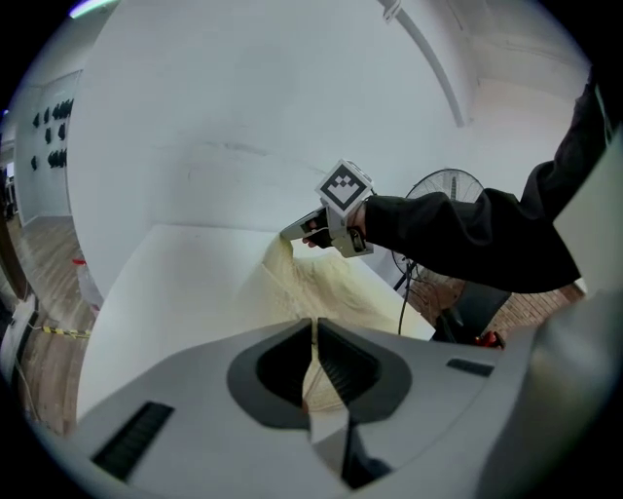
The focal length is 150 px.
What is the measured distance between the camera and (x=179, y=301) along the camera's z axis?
22.7 centimetres

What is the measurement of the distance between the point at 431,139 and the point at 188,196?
1525 millimetres

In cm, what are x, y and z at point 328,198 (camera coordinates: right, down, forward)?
(2.5, -7.8, 21.6)

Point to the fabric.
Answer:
(313, 326)

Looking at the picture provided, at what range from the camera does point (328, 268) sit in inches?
16.76

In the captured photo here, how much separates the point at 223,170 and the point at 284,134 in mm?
249

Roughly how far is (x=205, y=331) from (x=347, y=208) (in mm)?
318

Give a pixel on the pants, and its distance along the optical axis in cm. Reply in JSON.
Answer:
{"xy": [331, 288], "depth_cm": 37.3}

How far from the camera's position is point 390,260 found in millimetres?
1272

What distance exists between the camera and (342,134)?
1.723 ft

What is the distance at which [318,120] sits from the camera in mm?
457

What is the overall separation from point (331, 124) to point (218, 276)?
0.666m

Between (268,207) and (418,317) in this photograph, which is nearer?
(418,317)

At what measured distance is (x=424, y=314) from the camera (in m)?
1.401

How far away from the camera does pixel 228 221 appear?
513 millimetres

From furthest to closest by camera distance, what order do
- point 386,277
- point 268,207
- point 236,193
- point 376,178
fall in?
1. point 386,277
2. point 376,178
3. point 268,207
4. point 236,193

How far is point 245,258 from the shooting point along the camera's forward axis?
394mm

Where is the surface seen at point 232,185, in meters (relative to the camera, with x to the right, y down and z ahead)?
(-0.281, -0.225, 0.457)

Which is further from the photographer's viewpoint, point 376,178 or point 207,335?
point 376,178
